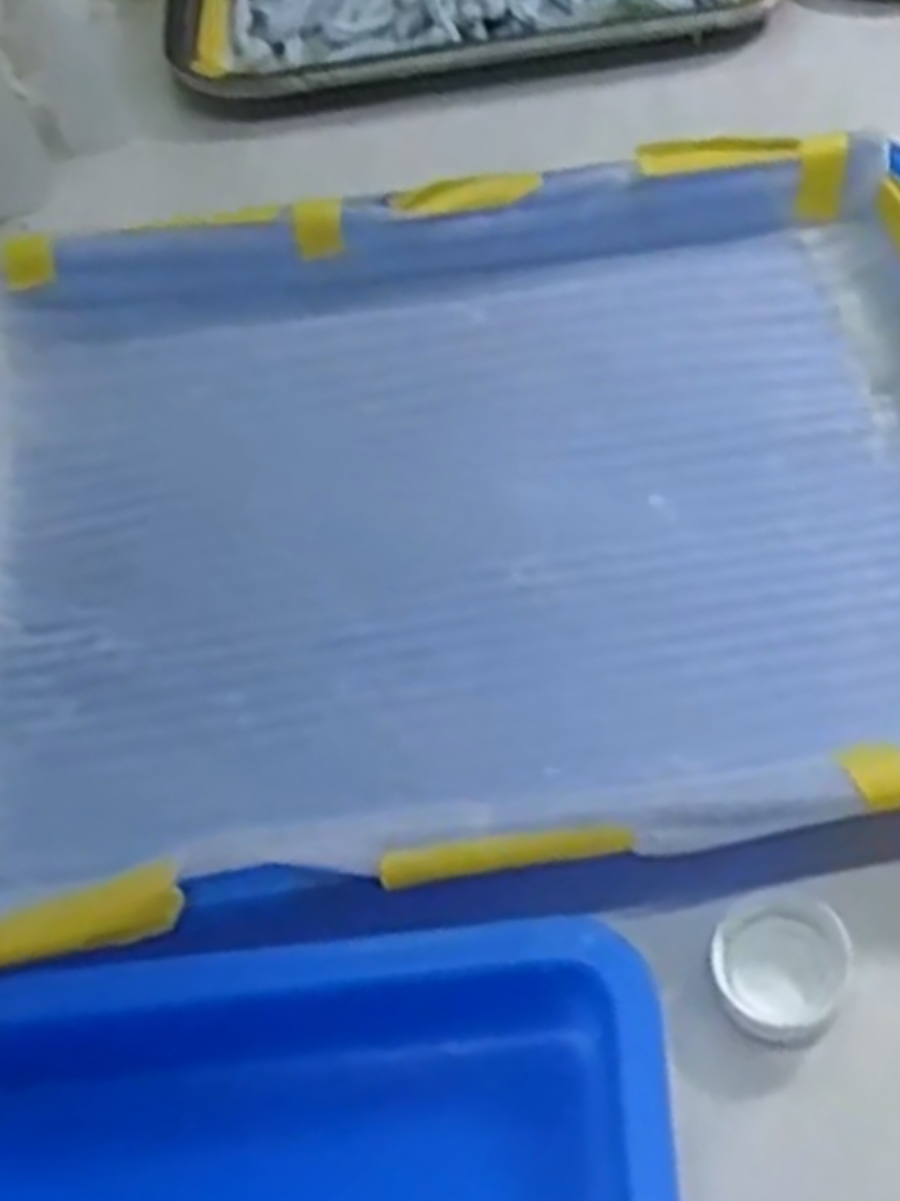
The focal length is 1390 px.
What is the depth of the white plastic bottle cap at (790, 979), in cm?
30.8
